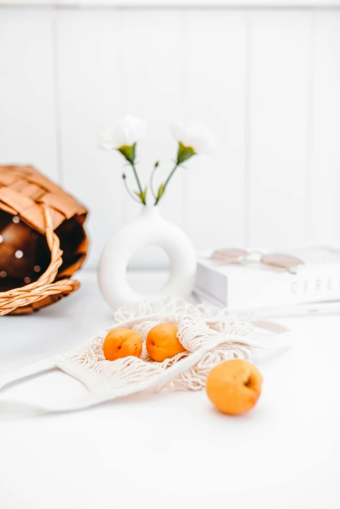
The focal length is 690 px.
the single apricot on table at x=234, y=386 width (real)	5 cm
the white ceramic donut vase width estimate	14 cm
the sunglasses lens at x=281, y=261 overall length	6 cm
the sunglasses lens at x=281, y=261 range from camera	100 cm
the white flower at x=194, y=136 max extent	7 cm
the sunglasses measured length	14 cm
